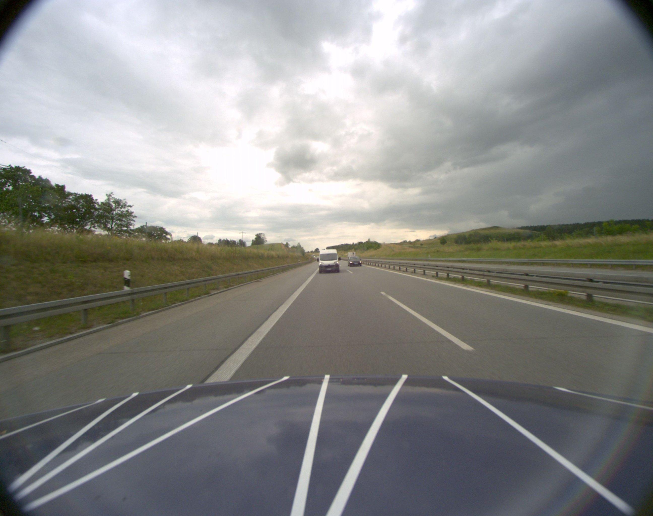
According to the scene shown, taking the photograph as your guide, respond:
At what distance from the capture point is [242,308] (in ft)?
26.7

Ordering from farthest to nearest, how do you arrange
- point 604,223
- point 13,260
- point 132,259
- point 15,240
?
point 604,223 → point 132,259 → point 15,240 → point 13,260

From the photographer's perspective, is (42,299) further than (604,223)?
No

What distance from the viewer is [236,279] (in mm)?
16484

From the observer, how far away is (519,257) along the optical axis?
27.4 m

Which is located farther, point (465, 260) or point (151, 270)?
point (465, 260)

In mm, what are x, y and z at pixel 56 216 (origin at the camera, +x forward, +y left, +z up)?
(32540, 38463, 6258)

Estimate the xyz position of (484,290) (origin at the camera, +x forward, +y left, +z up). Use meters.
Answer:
(9.92, -6.76, -1.29)

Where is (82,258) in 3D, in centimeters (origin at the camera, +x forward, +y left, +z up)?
(848, 907, 9)

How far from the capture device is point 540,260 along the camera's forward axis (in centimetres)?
2261

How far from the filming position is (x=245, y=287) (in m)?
14.7

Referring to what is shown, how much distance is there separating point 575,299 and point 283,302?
10212 millimetres

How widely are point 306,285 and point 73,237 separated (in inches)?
417

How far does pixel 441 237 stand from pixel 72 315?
6843 cm

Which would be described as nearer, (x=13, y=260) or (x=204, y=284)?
(x=13, y=260)

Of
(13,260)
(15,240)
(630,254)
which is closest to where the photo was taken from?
(13,260)

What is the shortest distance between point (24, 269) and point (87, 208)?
37168 mm

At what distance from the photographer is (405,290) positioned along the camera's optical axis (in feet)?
34.4

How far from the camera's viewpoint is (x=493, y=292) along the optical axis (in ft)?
30.9

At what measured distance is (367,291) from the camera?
1076 centimetres

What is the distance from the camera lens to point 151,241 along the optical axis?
1357 centimetres

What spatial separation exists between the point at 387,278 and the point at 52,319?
48.9 ft

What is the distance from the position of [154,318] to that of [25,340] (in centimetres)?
258
